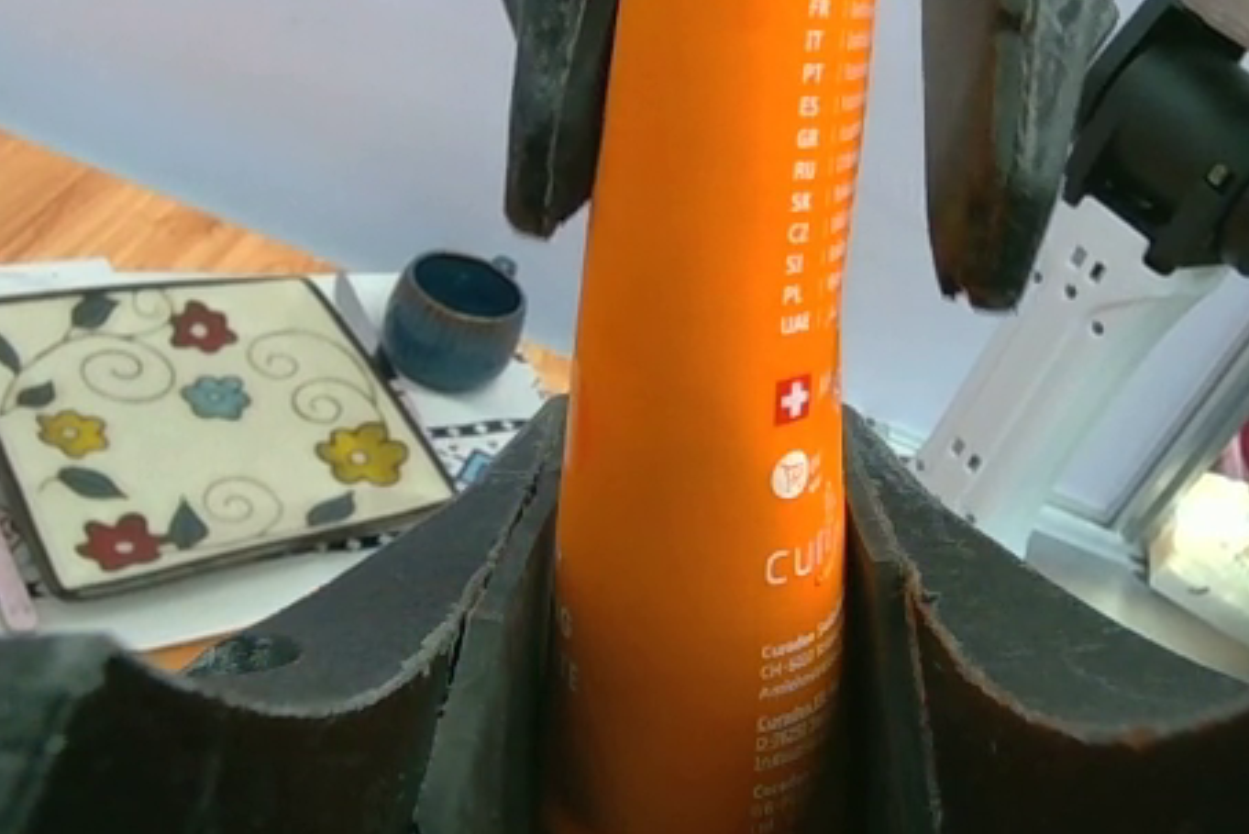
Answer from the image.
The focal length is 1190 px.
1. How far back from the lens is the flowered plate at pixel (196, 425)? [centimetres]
63.7
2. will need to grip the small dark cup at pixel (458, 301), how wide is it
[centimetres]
8.5
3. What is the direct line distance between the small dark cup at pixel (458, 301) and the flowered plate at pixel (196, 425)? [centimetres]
18.6
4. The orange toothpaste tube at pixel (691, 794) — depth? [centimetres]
9.0
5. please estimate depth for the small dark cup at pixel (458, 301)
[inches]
30.3
